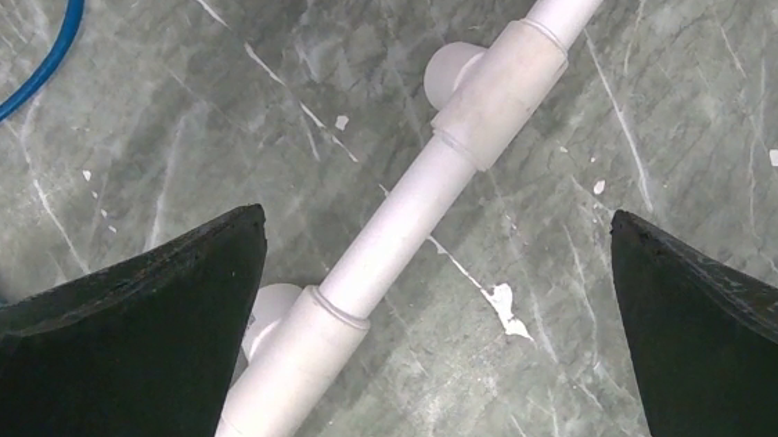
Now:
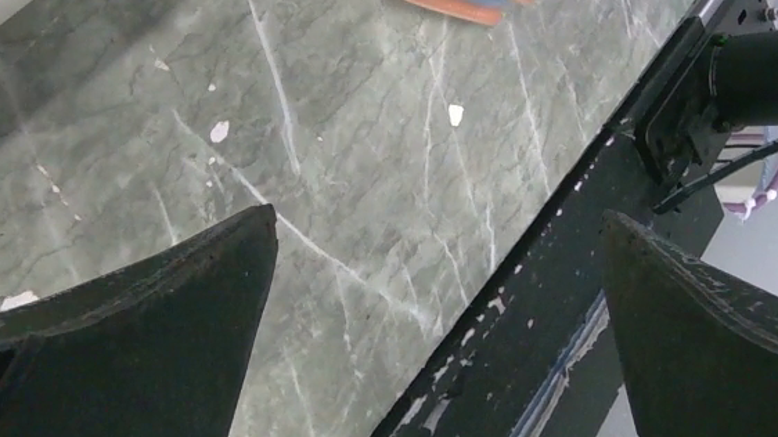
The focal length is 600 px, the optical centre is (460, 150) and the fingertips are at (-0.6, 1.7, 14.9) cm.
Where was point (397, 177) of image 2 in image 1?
[727, 210]
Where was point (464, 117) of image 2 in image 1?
out of view
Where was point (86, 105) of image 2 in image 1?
[526, 179]
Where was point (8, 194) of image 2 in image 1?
[493, 230]
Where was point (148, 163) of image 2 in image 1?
[559, 210]
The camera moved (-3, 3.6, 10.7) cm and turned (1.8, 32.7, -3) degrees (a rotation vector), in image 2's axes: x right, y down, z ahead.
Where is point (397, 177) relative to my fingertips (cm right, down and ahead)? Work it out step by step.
In image 1: (727, 210)
Lens distortion: small
With the camera's turn undone = (727, 210) rotated by (-1.8, -32.7, 3) degrees = (365, 229)
Parallax in y = 229 - 177 = 52 px
Pixels from centre = 229 - 150 = 79 px
Depth = (focal length · move down - pixels from centre · move ahead) / parallax = (600 · 3.6 - 79 · 10.7) / 52 = (2160 - 845.3) / 52 = 1314.7 / 52 = 25.3 cm
Right of the camera = (x - centre x) · depth / focal length = (397 - 460) · 25.3 / 600 = -2.7 cm
Down from the camera = (y - centre y) · depth / focal length = (177 - 150) · 25.3 / 600 = 1.1 cm
From the fingertips = (right, down, depth) - fingertips = (-2.7, 1.1, 25.3) - (-0.6, 1.7, 14.9) = (-2.1, -0.6, 10.4) cm
If I closed now, would that point be between the fingertips? no
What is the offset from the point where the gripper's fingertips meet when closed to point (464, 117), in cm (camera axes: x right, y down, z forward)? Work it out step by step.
In image 1: out of view, so can't triangulate
Depth ≈ 27.9 cm
Right of the camera = (x - centre x) · depth / focal length = (464 - 460) · 27.9 / 600 = 0.2 cm
Down from the camera = (y - centre y) · depth / focal length = (117 - 150) · 27.9 / 600 = -1.5 cm
From the fingertips = (right, down, depth) - fingertips = (0.2, -1.5, 27.9) - (-0.6, 1.7, 14.9) = (0.8, -3.2, 13.0) cm
If I closed now, would that point be between the fingertips? no
